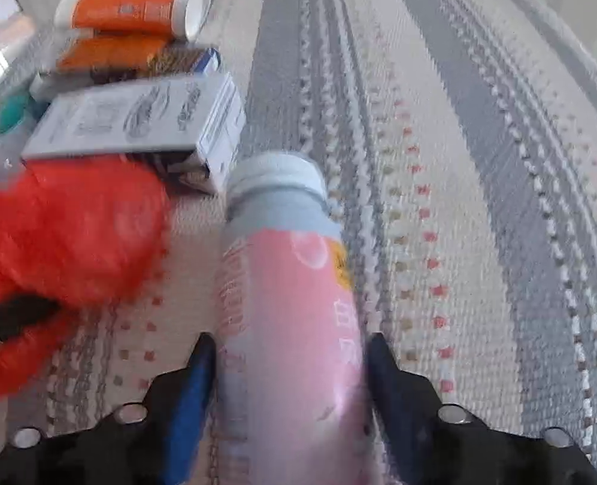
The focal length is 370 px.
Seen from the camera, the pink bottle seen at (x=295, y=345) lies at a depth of 9.9 cm.
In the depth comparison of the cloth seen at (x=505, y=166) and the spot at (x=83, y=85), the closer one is the cloth seen at (x=505, y=166).
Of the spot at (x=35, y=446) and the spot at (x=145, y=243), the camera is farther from the spot at (x=145, y=243).
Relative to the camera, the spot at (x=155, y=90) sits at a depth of 18.8 cm.
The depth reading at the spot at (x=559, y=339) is 13.3 cm.
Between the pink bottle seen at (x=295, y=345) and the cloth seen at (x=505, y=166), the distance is 15.9 cm.
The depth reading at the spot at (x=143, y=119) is 17.7 cm.
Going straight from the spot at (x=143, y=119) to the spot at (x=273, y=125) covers 7.5 cm.
